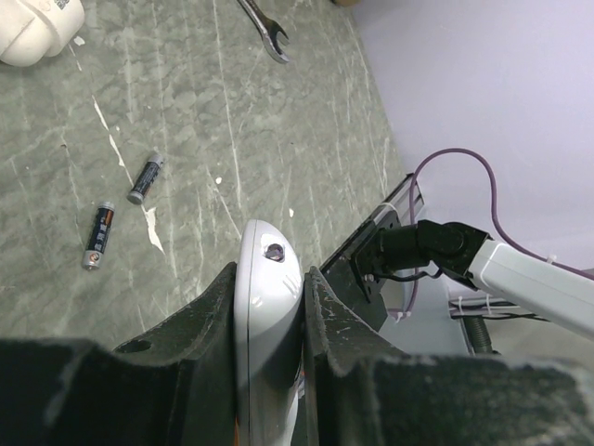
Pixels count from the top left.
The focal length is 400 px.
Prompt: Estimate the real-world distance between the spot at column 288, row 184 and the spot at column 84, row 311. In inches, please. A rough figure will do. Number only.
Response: 10

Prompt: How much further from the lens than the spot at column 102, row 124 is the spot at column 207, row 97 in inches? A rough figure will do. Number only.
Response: 4

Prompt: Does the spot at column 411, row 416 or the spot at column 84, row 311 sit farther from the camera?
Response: spot at column 84, row 311

